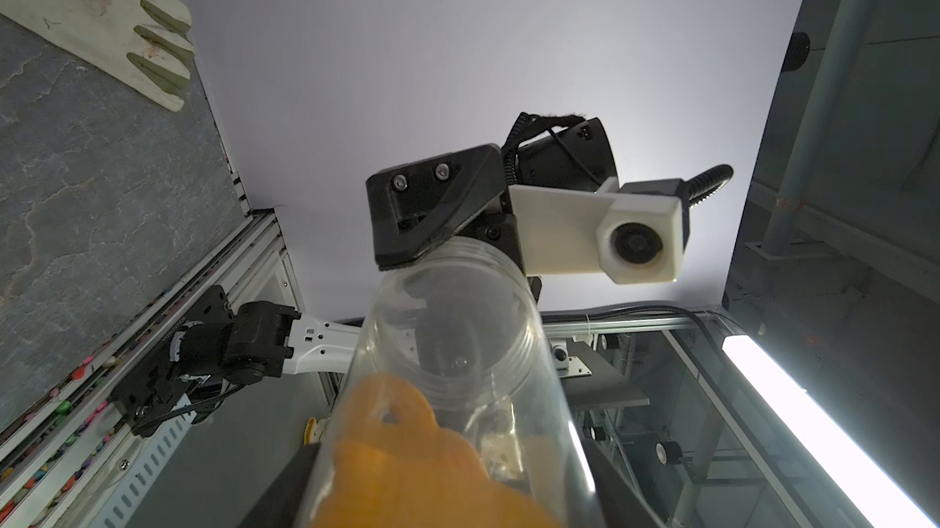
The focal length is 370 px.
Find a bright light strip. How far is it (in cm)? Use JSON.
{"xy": [860, 475], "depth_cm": 48.2}
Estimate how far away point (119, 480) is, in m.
0.383
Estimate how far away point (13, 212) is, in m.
0.306
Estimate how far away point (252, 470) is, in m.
0.611
